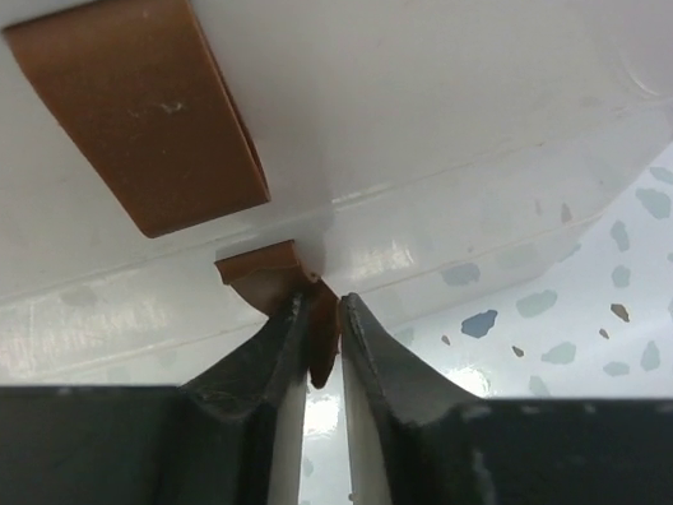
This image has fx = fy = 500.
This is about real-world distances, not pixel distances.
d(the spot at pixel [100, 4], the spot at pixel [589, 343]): 25.1 cm
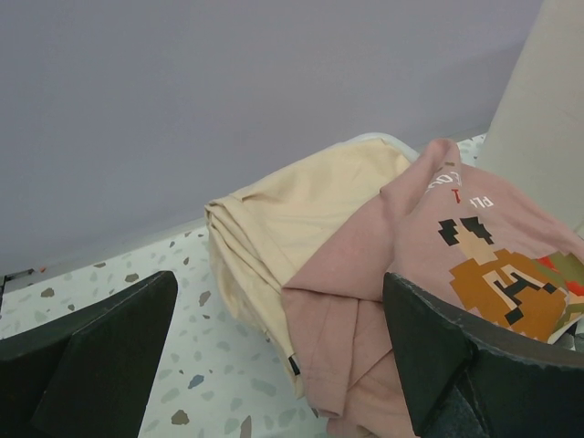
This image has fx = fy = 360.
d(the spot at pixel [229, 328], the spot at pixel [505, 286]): 30.7 cm
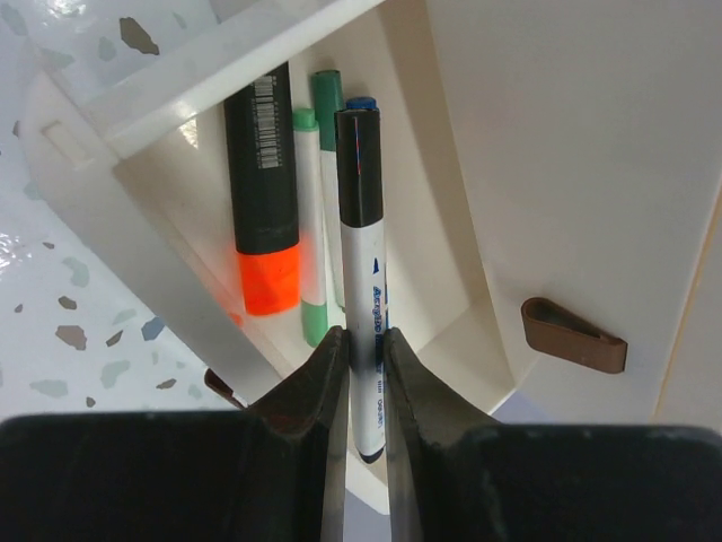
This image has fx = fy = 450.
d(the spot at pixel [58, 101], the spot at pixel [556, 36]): 10.0 cm
